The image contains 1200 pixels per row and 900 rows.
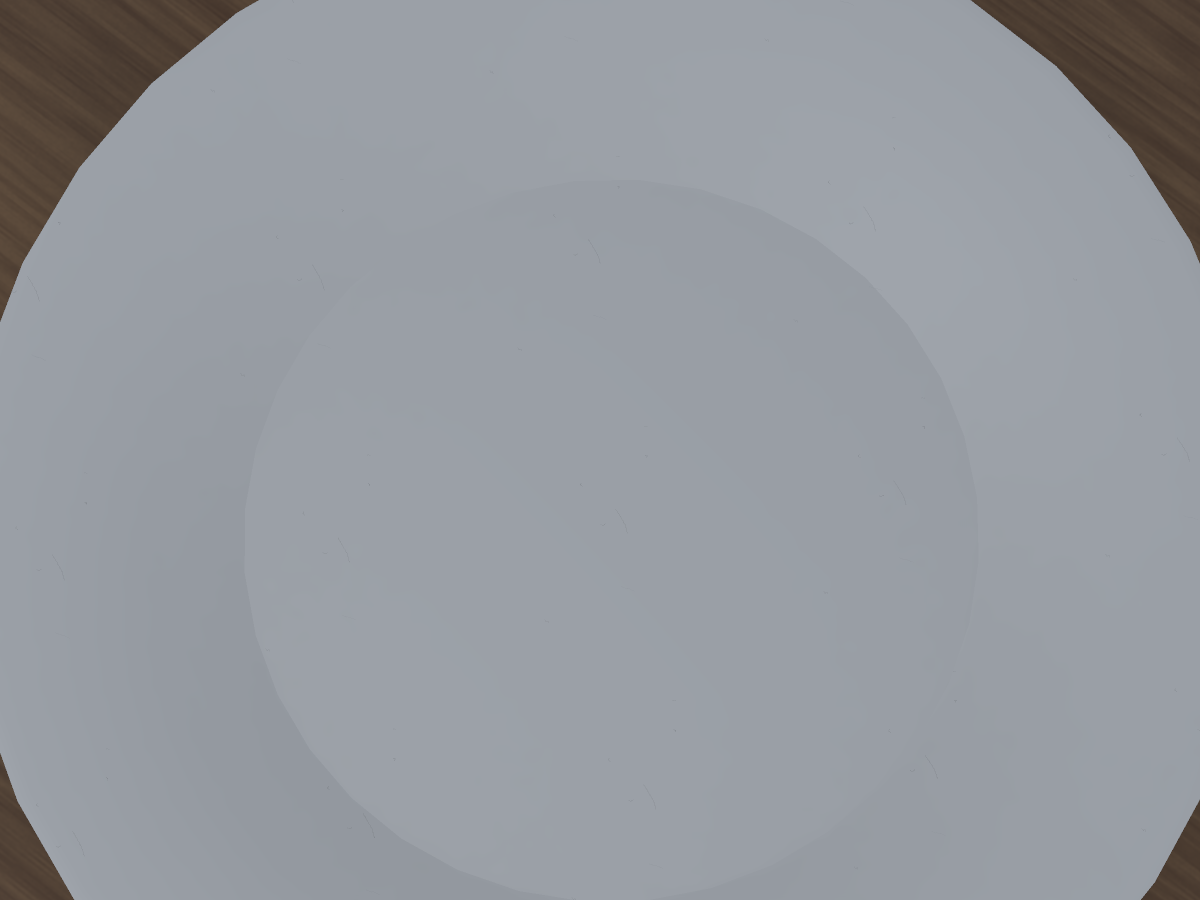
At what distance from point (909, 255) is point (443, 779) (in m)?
0.128

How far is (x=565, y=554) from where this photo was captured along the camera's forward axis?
1007 millimetres

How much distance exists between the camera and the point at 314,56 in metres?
1.015

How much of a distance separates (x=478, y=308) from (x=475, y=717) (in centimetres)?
7.6

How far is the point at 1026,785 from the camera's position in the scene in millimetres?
989

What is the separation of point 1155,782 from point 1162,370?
7.5 centimetres

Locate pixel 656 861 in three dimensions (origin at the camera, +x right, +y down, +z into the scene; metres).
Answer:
(0.010, 0.074, 0.995)

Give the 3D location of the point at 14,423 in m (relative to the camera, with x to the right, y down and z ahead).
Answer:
(-0.106, -0.005, 1.001)

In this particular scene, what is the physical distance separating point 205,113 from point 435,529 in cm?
8.7

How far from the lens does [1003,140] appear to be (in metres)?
1.009

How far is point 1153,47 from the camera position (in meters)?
1.028

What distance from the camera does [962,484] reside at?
1.008m

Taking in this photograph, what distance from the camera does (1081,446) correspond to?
3.287 feet

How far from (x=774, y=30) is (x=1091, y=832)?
0.159 metres

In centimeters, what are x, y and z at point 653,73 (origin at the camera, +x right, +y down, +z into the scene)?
(1.0, -6.9, 101.9)

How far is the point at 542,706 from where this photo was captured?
100.2 centimetres

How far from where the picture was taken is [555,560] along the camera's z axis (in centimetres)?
100.7

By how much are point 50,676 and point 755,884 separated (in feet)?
0.432
